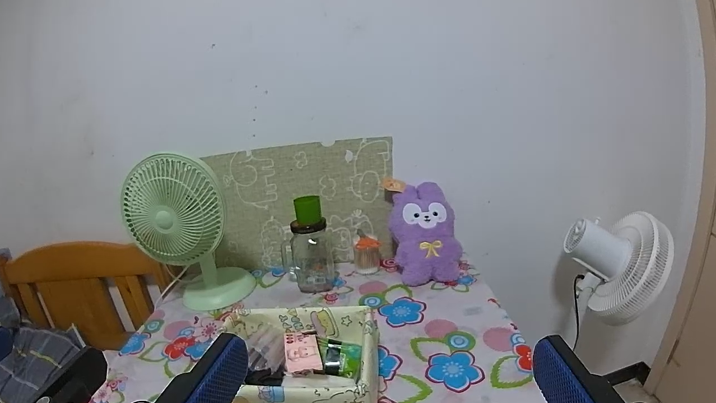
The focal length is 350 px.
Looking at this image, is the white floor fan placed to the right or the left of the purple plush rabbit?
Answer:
right
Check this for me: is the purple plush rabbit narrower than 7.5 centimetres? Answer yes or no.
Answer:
no
